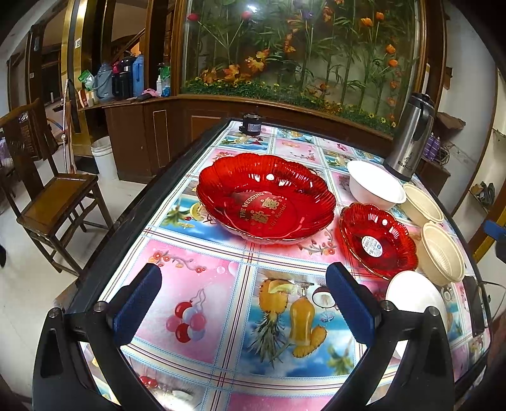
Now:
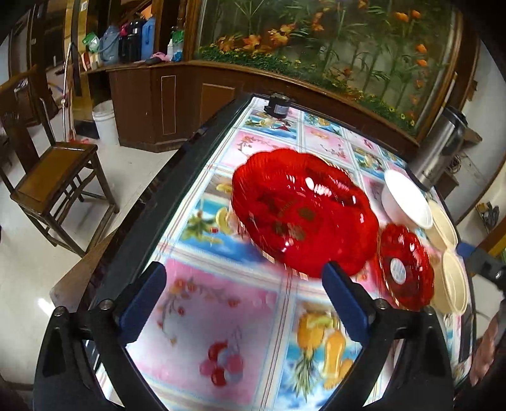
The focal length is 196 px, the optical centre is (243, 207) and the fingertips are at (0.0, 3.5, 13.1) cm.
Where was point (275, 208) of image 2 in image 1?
[240, 200]
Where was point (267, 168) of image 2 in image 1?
[231, 169]
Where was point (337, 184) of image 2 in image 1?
[295, 176]
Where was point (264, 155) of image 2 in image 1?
[228, 160]
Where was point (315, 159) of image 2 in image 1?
[275, 158]
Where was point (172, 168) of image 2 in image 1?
[157, 180]
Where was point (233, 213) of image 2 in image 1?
[203, 206]
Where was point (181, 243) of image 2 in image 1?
[160, 228]
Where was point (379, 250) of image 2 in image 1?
[345, 227]
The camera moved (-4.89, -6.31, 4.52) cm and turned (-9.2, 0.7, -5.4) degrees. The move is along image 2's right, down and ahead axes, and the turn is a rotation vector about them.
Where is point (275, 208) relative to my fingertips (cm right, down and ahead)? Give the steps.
Match in image 1: (240, 200)
Lens distortion: small
With the camera's turn undone = (240, 200) rotated by (9.2, -0.7, 5.4) degrees = (240, 168)
Shift in y = 168 - 208 = -40 px
Pixels from centre = 168 - 207 = -39 px
Depth = (focal length * move down - pixels from centre * move ahead) / shift = (196 * (-6.31) - (-39) * 4.52) / (-40) = (-1236.76 - (-176.28)) / (-40) = -1060.48 / (-40) = 26.5 cm
Right of the camera = (x - centre x) * depth / focal length = (275 - 243) * 26.5 / 196 = 4.3 cm
Down from the camera = (y - centre y) * depth / focal length = (208 - 207) * 26.5 / 196 = 0.1 cm
Offset = (right, down, depth) - fingertips = (4.3, 0.1, 26.5) - (0.0, 3.5, 13.1) = (4.3, -3.4, 13.4) cm
Would closing now pinch that exact spot? no
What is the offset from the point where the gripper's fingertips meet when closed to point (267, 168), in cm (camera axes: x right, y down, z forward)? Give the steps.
Match in image 1: (231, 169)
Lens distortion: small
With the camera's turn undone = (231, 169) rotated by (9.2, -0.7, 5.4) degrees = (233, 134)
Shift in x = 233 - 267 = -34 px
Pixels from centre = 233 - 243 = -10 px
Depth = (focal length * move right - pixels from centre * move ahead) / shift = (196 * (-4.89) - (-10) * 4.52) / (-34) = (-958.44 - (-45.2)) / (-34) = -913.24 / (-34) = 26.9 cm
Right of the camera = (x - centre x) * depth / focal length = (267 - 243) * 26.9 / 196 = 3.3 cm
Down from the camera = (y - centre y) * depth / focal length = (168 - 207) * 26.9 / 196 = -5.4 cm
Offset = (right, down, depth) - fingertips = (3.3, -5.4, 26.9) - (0.0, 3.5, 13.1) = (3.3, -8.9, 13.8) cm
Would closing now pinch that exact spot? no
